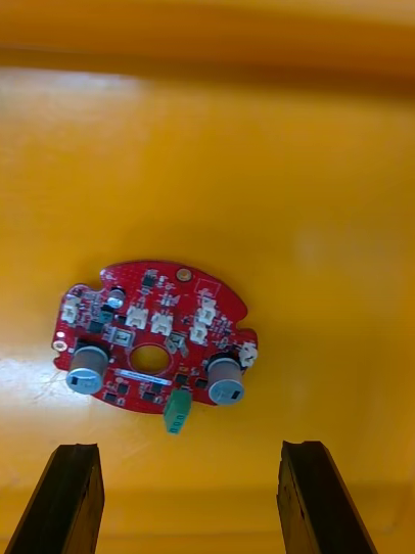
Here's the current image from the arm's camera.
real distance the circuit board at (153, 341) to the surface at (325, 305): 3.3 inches
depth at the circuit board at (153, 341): 7.3 inches
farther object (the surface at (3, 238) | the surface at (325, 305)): the surface at (325, 305)
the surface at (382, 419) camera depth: 9.1 inches
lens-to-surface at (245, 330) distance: 7.4 inches
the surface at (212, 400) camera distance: 7.3 inches
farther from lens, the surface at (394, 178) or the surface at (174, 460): the surface at (174, 460)
